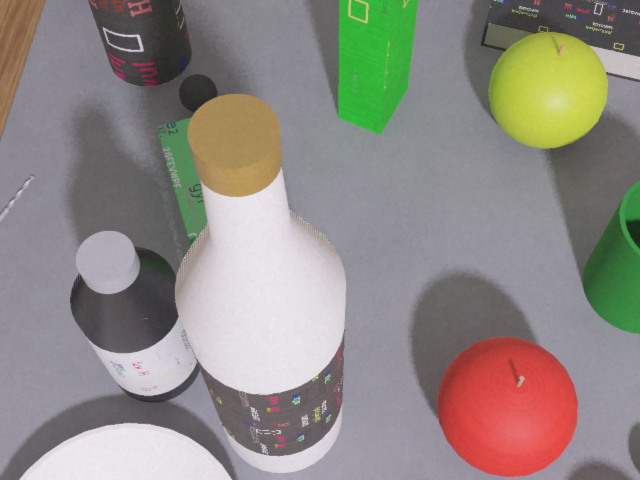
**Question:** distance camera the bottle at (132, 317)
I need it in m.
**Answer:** Approximately 0.446 metres

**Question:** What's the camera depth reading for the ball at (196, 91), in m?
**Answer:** Approximately 0.629 metres

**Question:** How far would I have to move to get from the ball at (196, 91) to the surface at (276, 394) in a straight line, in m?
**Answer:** Approximately 0.310 metres

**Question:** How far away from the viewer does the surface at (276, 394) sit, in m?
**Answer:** Approximately 0.389 metres

